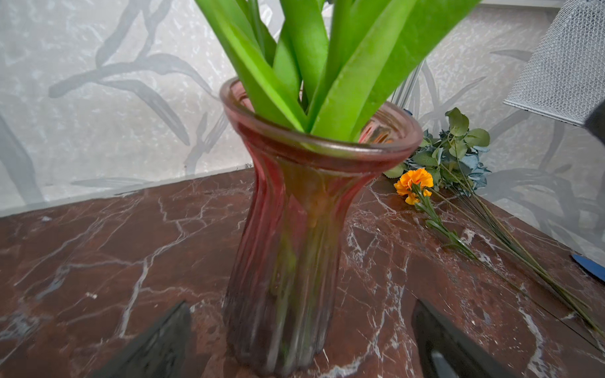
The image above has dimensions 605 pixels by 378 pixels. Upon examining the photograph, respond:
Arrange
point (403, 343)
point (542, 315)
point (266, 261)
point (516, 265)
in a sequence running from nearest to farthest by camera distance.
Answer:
point (266, 261), point (403, 343), point (542, 315), point (516, 265)

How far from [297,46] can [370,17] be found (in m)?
0.046

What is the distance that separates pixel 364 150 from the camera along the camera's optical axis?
7.9 cm

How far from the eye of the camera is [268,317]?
0.533ft

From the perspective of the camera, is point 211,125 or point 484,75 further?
point 484,75

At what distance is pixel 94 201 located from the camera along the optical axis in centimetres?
31.7

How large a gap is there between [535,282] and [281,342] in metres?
0.425

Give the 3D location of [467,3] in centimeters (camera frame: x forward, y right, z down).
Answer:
(6.5, 4.8, -5.1)

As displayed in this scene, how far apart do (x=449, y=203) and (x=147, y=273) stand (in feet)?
1.814

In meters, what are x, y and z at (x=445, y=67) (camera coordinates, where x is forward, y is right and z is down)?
(0.596, 0.382, -0.306)

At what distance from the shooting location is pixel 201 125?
40.3cm

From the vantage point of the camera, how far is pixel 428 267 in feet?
1.101

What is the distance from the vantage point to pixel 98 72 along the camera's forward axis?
0.291m

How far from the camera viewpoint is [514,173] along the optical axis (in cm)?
53.1

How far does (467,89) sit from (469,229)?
357 millimetres

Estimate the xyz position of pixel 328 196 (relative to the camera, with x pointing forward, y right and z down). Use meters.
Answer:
(0.108, 0.013, 0.003)

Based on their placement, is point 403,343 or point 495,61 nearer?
point 403,343

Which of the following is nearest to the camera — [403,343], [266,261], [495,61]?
[266,261]

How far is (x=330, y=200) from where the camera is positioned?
11.2cm

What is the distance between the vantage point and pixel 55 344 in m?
0.191

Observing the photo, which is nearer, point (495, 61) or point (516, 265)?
point (516, 265)

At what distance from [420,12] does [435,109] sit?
68.4cm

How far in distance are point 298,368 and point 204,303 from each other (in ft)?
0.374
